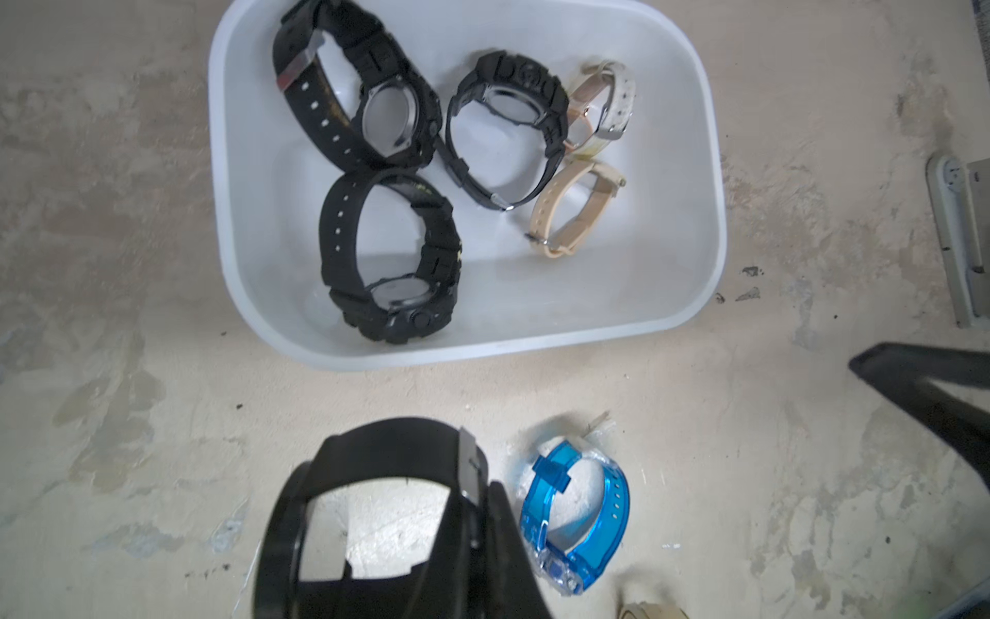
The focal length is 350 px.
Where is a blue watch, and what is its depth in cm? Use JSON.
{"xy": [572, 570], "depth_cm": 19.1}
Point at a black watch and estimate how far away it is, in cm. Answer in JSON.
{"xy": [510, 82], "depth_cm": 18.2}
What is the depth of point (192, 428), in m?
0.184
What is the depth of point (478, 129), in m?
0.223
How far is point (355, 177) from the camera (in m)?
0.148
